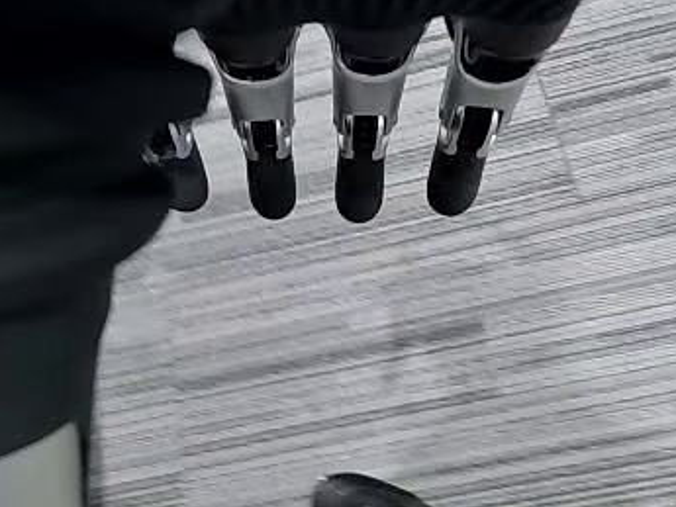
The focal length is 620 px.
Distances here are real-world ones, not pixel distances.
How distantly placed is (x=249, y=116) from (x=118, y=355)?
0.55 metres

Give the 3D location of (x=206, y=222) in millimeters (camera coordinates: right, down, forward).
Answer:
(-146, -34, 692)

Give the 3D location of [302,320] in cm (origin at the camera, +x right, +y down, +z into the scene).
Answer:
(-3.7, 6.9, 63.6)

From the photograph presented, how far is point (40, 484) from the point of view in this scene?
6.8cm

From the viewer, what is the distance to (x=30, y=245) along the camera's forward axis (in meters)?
0.06

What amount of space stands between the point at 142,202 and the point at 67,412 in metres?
0.03

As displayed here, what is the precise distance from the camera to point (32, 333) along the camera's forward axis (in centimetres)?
6.0

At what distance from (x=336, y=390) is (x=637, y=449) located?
28.1 centimetres

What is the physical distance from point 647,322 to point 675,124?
0.711ft

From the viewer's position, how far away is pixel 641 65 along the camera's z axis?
709mm

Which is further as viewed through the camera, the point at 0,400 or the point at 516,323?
the point at 516,323

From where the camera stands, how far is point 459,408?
1.922 feet

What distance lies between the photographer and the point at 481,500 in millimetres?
552

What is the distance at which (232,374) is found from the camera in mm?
621

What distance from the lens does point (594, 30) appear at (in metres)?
0.73

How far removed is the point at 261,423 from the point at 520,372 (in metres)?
0.26

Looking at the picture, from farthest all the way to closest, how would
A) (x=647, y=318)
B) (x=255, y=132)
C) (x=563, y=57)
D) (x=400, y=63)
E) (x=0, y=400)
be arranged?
(x=563, y=57) → (x=647, y=318) → (x=255, y=132) → (x=400, y=63) → (x=0, y=400)

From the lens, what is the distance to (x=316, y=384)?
608 mm

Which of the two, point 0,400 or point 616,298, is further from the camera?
point 616,298

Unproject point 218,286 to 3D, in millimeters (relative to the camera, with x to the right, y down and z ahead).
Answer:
(-129, 36, 661)

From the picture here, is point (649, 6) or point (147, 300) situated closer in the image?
point (147, 300)

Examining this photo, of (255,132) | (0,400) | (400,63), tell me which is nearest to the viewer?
(0,400)

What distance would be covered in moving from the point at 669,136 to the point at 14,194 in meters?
0.73
